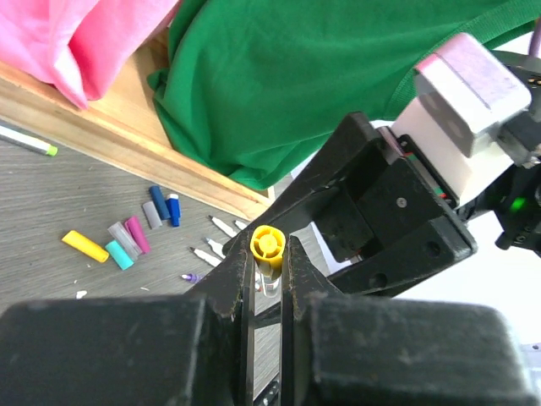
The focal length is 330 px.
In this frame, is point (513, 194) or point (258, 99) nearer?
point (513, 194)

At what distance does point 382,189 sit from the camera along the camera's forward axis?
18.5cm

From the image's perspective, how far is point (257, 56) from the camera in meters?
0.39

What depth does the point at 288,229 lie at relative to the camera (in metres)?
0.23

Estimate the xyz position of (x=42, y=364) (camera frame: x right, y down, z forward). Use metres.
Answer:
(-0.021, 0.015, 0.031)

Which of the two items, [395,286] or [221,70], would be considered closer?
[395,286]

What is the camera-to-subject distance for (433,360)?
31 millimetres

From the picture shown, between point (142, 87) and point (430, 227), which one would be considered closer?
point (430, 227)

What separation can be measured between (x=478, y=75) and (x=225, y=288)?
4.91 inches

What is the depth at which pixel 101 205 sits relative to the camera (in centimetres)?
33.6

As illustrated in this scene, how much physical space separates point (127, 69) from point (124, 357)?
0.48 m

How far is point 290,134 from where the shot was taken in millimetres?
392

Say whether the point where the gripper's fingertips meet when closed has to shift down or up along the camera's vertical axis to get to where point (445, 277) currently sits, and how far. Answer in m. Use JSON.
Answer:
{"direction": "down", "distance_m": 0.129}

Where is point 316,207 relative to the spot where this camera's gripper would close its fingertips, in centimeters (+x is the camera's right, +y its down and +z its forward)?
(3.2, -1.5, 6.9)

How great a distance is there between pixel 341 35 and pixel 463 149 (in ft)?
0.82

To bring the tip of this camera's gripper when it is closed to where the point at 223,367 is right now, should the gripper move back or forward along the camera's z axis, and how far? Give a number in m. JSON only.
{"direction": "back", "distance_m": 0.089}

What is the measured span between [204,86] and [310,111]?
14.8 cm

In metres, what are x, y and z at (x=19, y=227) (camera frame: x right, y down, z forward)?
(-0.206, 0.018, 0.268)

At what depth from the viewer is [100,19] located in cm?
24.6

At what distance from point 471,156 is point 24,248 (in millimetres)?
318

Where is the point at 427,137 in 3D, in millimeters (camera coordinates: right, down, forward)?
(79, -34, 167)

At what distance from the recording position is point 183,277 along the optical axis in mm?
382

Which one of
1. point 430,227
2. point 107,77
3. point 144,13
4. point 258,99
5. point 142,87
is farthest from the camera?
point 142,87

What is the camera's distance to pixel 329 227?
234mm

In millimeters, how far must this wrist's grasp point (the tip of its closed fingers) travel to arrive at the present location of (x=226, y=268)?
50

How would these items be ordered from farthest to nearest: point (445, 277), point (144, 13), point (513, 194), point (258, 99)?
point (445, 277)
point (258, 99)
point (144, 13)
point (513, 194)
